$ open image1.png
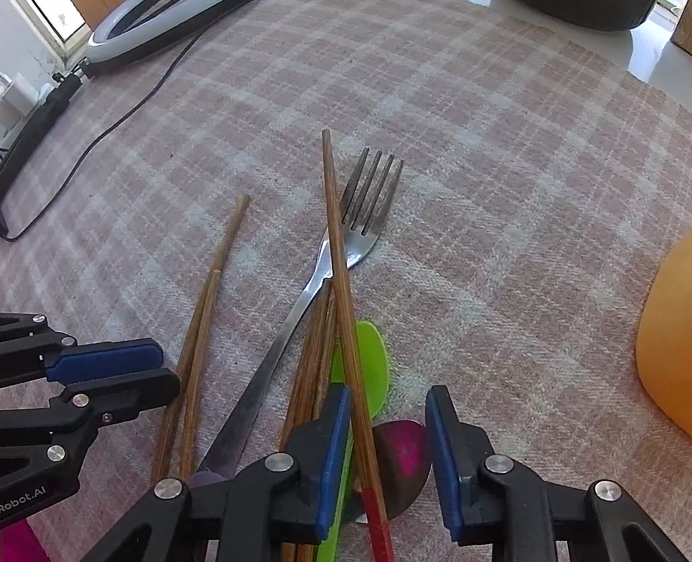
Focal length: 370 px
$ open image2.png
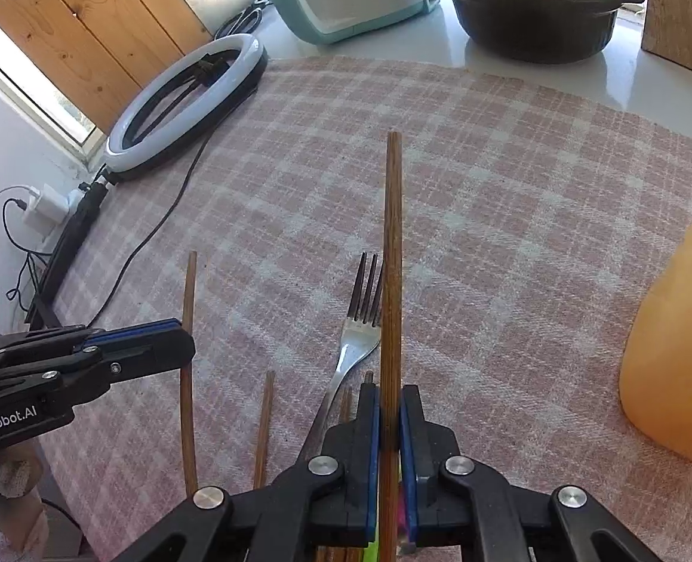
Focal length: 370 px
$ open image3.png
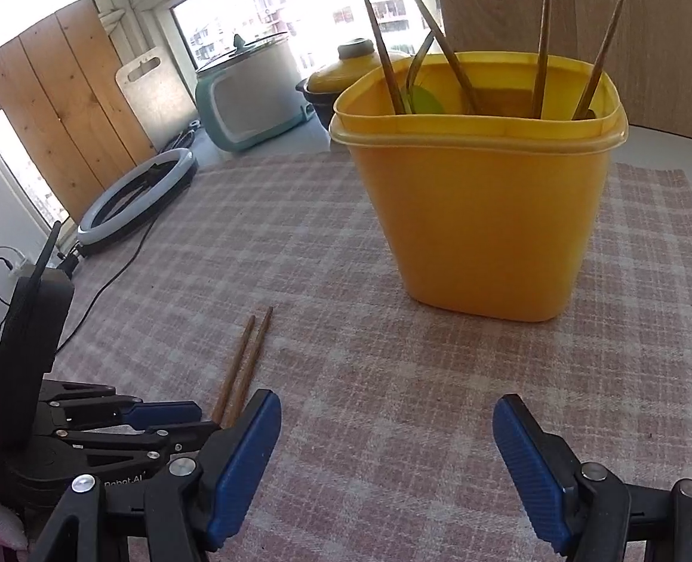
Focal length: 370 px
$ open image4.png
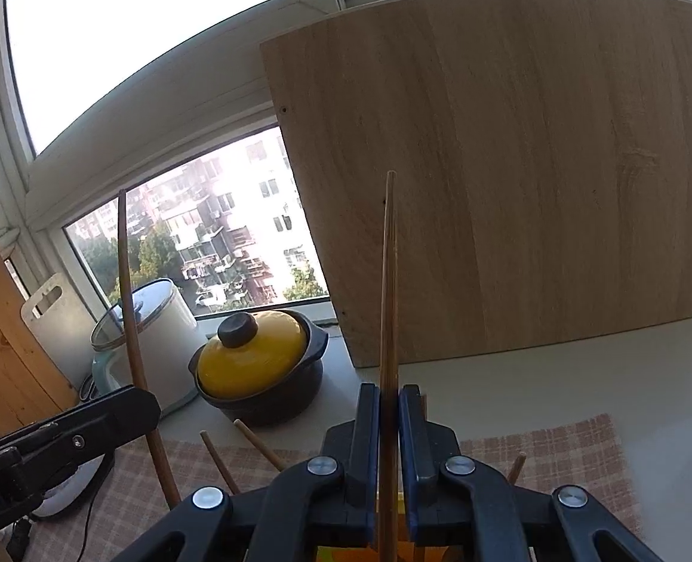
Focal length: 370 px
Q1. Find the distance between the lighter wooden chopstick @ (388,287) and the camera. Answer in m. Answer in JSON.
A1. {"estimate_m": 0.137}

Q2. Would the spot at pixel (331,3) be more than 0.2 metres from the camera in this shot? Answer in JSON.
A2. {"estimate": true}

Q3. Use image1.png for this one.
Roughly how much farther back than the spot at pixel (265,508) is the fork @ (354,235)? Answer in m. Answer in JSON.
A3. {"estimate_m": 0.104}

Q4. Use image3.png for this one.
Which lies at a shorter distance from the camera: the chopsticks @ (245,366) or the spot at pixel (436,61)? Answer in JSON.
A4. {"estimate": "spot at pixel (436,61)"}

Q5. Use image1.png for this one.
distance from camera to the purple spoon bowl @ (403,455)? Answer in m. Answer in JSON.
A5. {"estimate_m": 0.122}

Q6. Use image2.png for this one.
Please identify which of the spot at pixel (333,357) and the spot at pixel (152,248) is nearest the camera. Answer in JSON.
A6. {"estimate": "spot at pixel (333,357)"}

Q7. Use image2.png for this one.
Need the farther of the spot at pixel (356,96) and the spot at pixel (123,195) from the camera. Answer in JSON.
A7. {"estimate": "spot at pixel (123,195)"}

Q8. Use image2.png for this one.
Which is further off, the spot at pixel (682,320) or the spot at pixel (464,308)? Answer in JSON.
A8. {"estimate": "spot at pixel (464,308)"}

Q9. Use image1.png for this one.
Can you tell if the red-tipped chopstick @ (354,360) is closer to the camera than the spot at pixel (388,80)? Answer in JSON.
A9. {"estimate": true}

